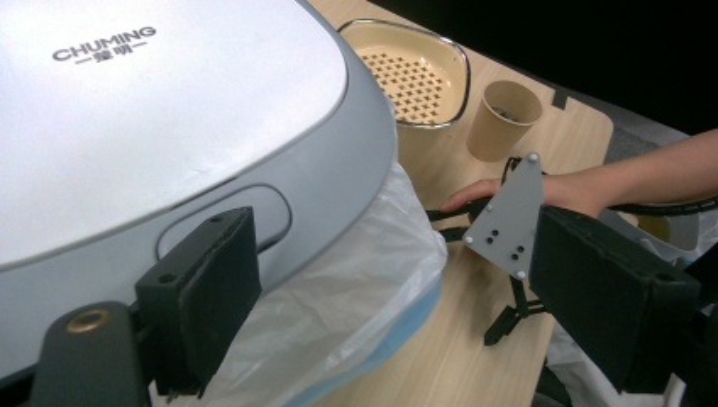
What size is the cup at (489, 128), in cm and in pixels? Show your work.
Physical size ≈ 10.1 cm
Endpoints: (469, 152), (525, 88)
Apparent size = √((525 - 469)² + (152 - 88)²) = 85 px
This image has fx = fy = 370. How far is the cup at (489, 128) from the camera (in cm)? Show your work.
Distance from the camera = focal length · physical size / apparent size = 370 · 10.1 / 85 = 44.0 cm
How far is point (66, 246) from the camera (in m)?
0.091
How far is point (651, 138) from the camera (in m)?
1.690
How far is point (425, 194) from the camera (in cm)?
44.3
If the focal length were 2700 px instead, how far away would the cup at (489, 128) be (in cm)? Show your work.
Distance from the camera = focal length · physical size / apparent size = 2700 · 10.1 / 85 = 320.8 cm
